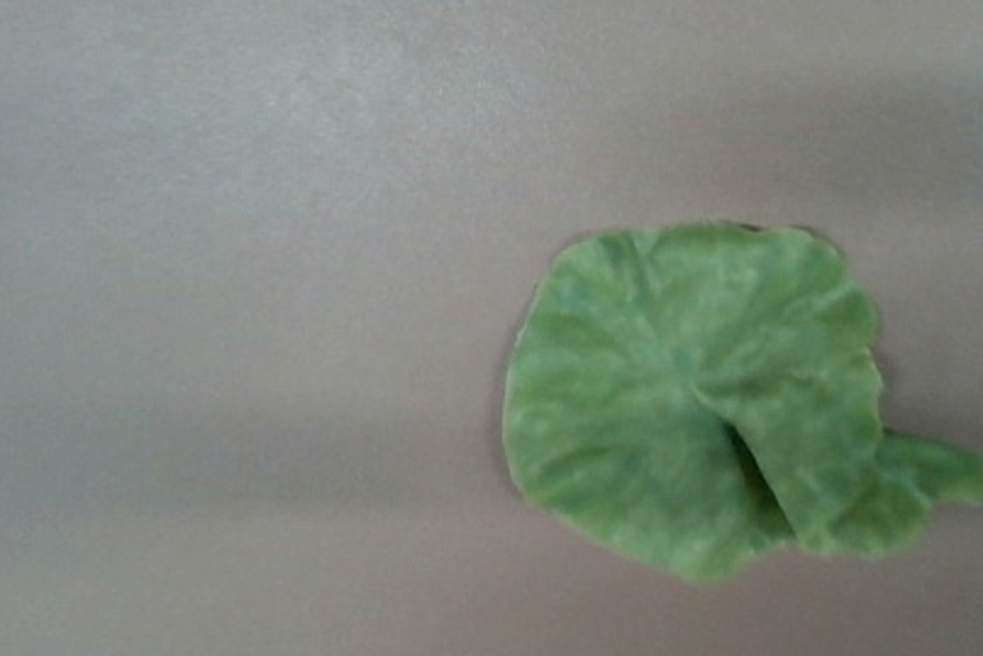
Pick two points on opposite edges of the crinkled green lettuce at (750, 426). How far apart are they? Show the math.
True span ≈ 10.1 cm
Opposite edges: (720, 223), (769, 546)
Span in the image = √((769 - 720)² + (546 - 223)²) = 327 px
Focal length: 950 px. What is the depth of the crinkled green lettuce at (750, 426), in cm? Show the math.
Depth = focal length · true span / span in the image = 950 · 10.1 / 327 = 29.3 cm
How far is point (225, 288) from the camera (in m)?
0.281
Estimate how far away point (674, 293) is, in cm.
27.6
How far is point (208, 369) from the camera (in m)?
0.288
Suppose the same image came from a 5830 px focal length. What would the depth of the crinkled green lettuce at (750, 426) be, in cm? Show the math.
Depth = focal length · true span / span in the image = 5830 · 10.1 / 327 = 180.1 cm
